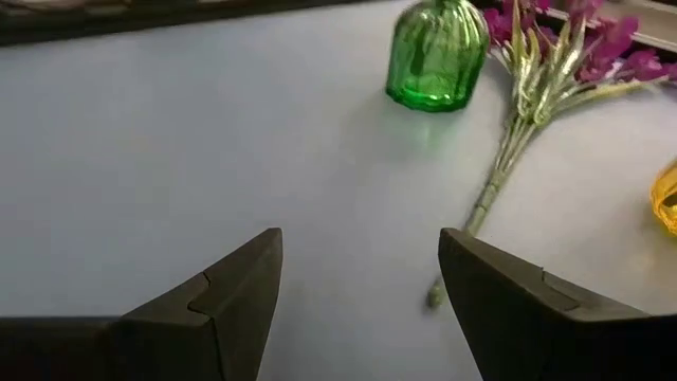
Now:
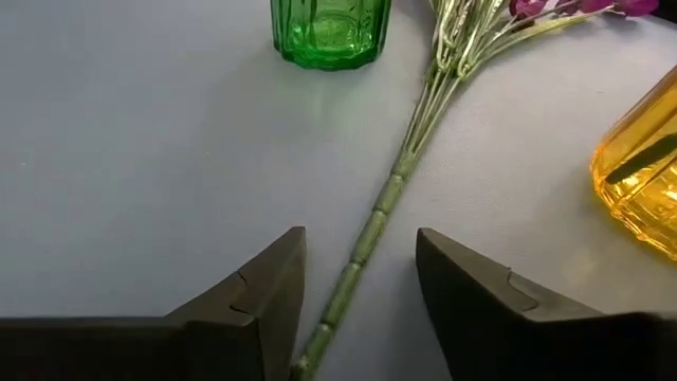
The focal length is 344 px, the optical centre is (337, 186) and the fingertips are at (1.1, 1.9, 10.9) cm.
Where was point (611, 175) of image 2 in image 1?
[668, 198]
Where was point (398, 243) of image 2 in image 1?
[492, 234]
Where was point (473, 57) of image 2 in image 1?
[546, 110]
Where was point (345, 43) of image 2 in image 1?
[444, 93]
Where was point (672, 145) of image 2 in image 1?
out of view
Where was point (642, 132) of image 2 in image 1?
out of view
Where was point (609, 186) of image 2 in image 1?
[667, 208]
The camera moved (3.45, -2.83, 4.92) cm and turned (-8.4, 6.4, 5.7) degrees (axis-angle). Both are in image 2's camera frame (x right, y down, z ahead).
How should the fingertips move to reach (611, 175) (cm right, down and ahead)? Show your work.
Match in image 1: (668, 198)
Lens distortion: small
Corrected for the turn = (668, 198) rotated by (8.4, -6.4, -5.7) degrees = (601, 120)
Disparity in y = 120 − 175 = -55 px
Pixels from centre = 120 − 186 = -66 px
Depth = (focal length × move down − pixels from centre × move ahead) / disparity = (344 × (-2.83) − (-66) × 4.92) / (-55) = (-973.52 − (-324.72)) / (-55) = -648.8 / (-55) = 11.8 cm
Right of the camera ≈ 9.6 cm
Down from the camera ≈ -0.4 cm
From the fingertips = (right, down, depth) − fingertips = (9.6, -0.4, 11.8) − (1.1, 1.9, 10.9) = (8.5, -2.3, 0.9) cm
Between the fingers? no
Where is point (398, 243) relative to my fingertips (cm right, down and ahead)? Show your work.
Match in image 1: (492, 234)
Lens distortion: small
Corrected for the turn = (492, 234) rotated by (8.4, -6.4, -5.7) degrees = (448, 169)
Disparity in y = 169 − 243 = -74 px
Pixels from centre = 169 − 186 = -17 px
Depth = (focal length × move down − pixels from centre × move ahead) / disparity = (344 × (-2.83) − (-17) × 4.92) / (-74) = (-973.52 − (-83.64)) / (-74) = -889.88 / (-74) = 12.0 cm
Right of the camera = (x − centre x) × depth / focal length = (398 − 337) × 12.0 / 344 = 2.1 cm
Down from the camera = (y − centre y) × depth / focal length = (243 − 186) × 12.0 / 344 = 2.0 cm
From the fingertips = (right, down, depth) − fingertips = (2.1, 2.0, 12.0) − (1.1, 1.9, 10.9) = (1.0, 0.1, 1.1) cm
Between the fingers? maybe
